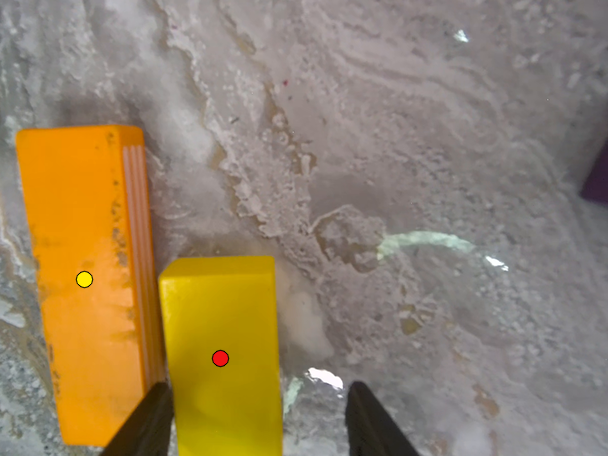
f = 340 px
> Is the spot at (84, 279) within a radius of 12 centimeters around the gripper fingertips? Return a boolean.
true
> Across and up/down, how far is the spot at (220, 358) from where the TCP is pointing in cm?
left: 1.0 centimeters, up: 1.4 centimeters
